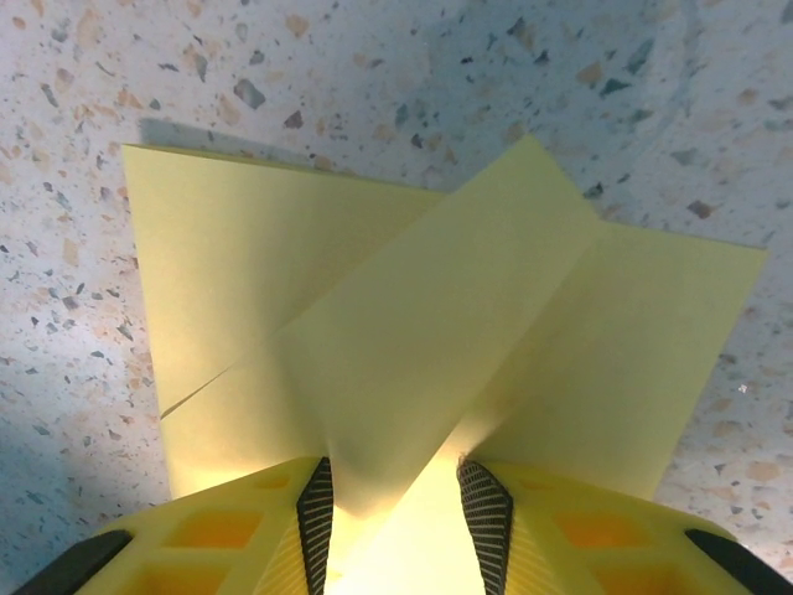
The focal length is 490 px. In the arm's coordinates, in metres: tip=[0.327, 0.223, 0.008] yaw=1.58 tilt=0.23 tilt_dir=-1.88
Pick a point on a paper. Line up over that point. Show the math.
Paper: pixel (373, 325)
Spot straight below the gripper: (406, 480)
Error right in the picture ≈ -0.005 m
Error up in the picture ≈ 0.033 m
Picture right, in the arm's axes = (cos(yaw), sin(yaw)) = (cos(1.58), sin(1.58)) = (-0.009, 1.000)
Picture up, in the arm's axes = (-sin(yaw), cos(yaw)) = (-1.000, -0.009)
Move = error right × picture right + error up × picture up = -0.005 × (-0.009, 1.000) + 0.033 × (-1.000, -0.009) = (-0.033, -0.005) m
Goal = tip + move = (0.327, 0.223) + (-0.033, -0.005) = (0.294, 0.218) m
Length of the move = √((-0.033)² + (-0.005)²) = 0.033 m
Lined up before moving (within 0.02 m)? 0.033 ≥ 0.02, so no
